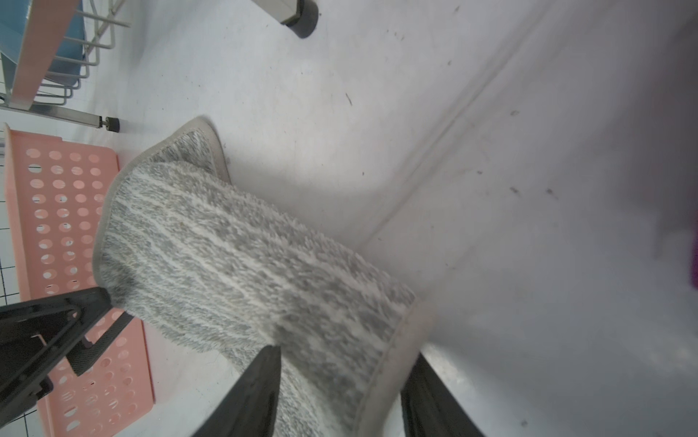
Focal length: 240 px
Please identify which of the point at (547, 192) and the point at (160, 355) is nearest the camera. The point at (547, 192) sits closer.
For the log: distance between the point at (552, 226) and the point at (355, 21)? They're about 10.9 centimeters apart.
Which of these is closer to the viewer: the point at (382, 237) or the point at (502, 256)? It's the point at (502, 256).
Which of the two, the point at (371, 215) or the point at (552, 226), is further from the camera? Probably the point at (371, 215).
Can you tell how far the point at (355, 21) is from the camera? Maybe 11.0 centimeters.
